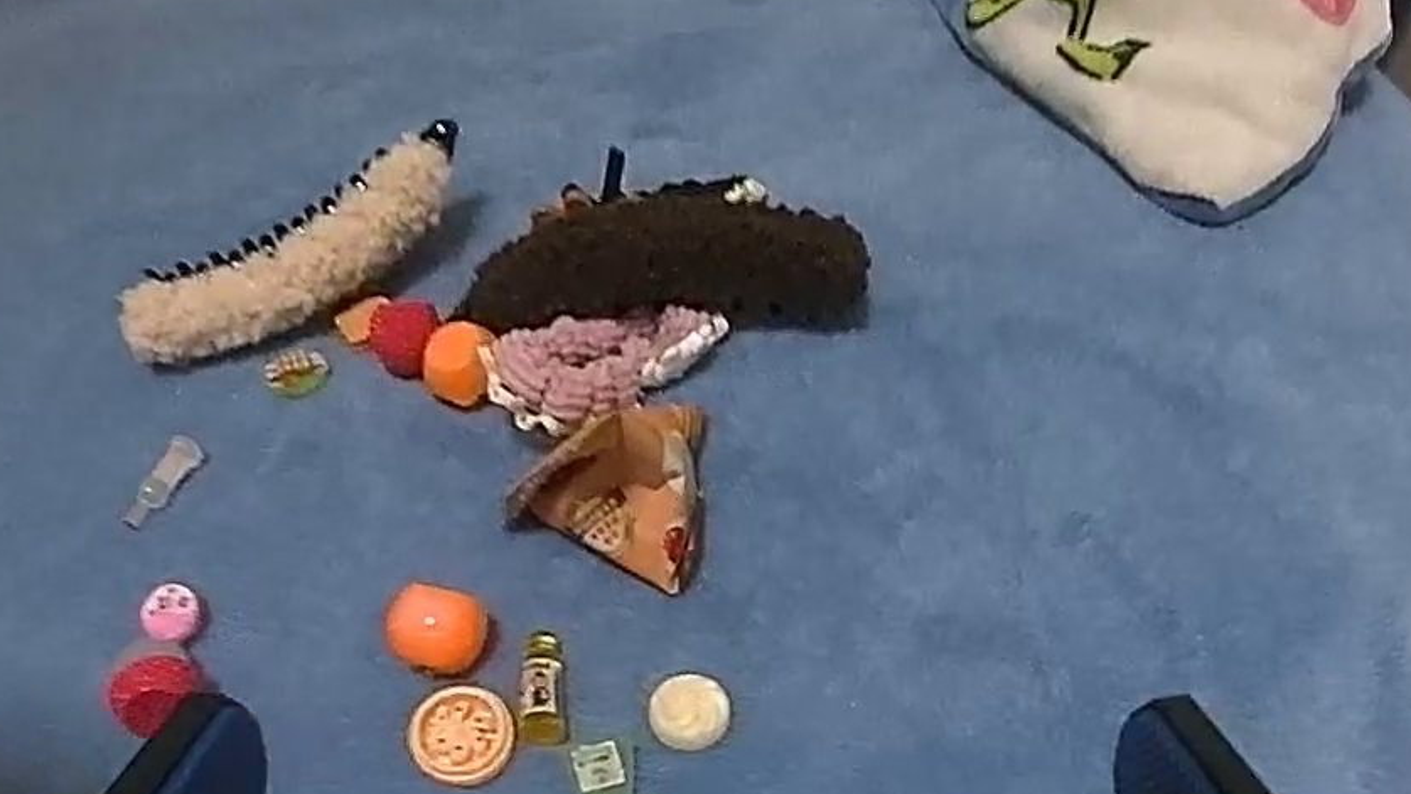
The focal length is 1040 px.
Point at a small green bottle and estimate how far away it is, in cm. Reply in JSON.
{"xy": [540, 670], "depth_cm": 23.9}
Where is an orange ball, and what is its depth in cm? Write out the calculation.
Position in the image: (437, 631)
Opposite edges: (384, 617), (486, 642)
Apparent size = sqrt((486 - 384)**2 + (642 - 617)**2) = 105 px
Actual size ~ 2.6 cm
Depth = focal length * actual size / apparent size = 1040 * 2.6 / 105 = 25.8 cm
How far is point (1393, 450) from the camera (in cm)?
27.7
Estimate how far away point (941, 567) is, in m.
0.26
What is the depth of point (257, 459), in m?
0.30
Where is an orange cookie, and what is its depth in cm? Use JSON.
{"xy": [456, 739], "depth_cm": 22.8}
